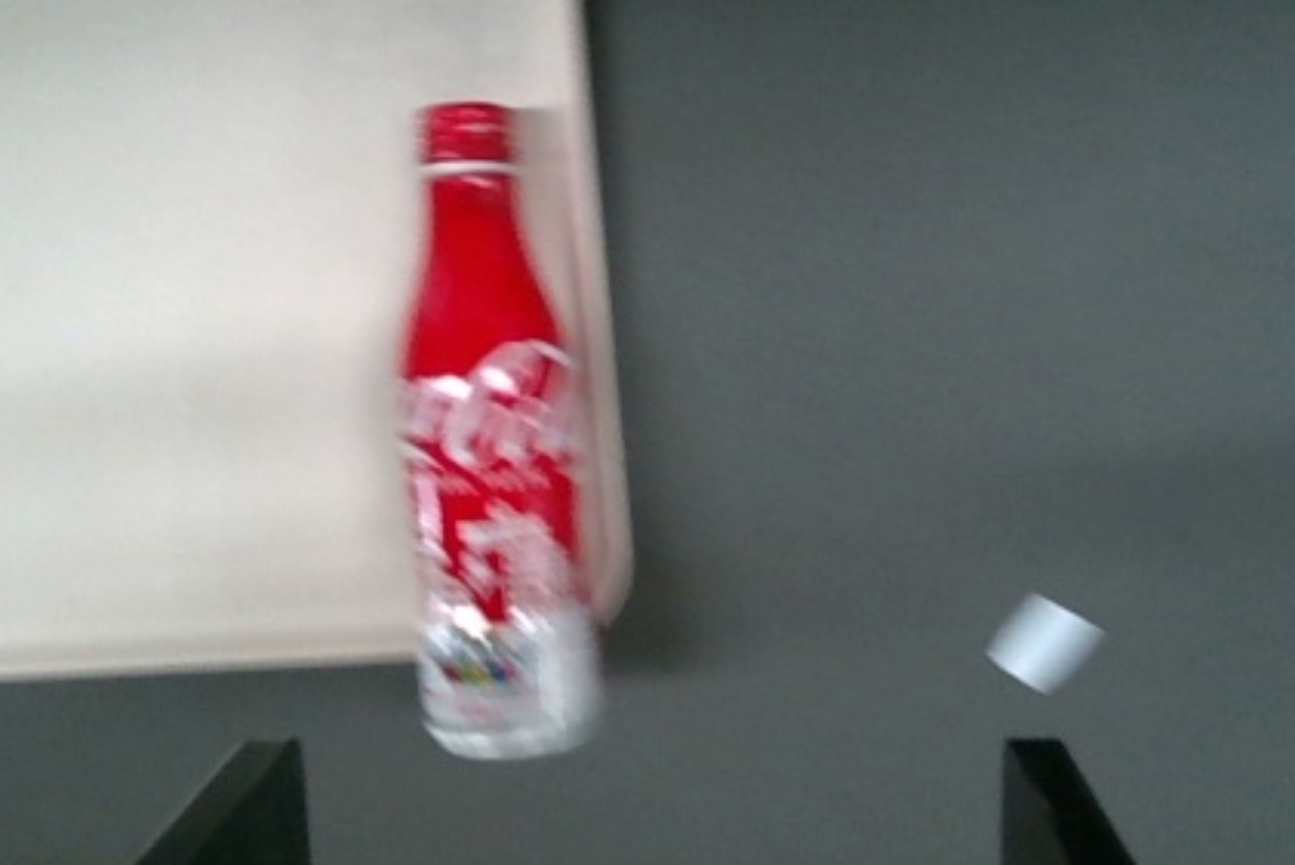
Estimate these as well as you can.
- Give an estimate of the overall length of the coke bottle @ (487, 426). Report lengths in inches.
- I'd guess 7.8 in.
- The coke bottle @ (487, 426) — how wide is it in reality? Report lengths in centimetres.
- It measures about 5.2 cm.
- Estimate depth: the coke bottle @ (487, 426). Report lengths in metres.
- 0.344 m, roughly.
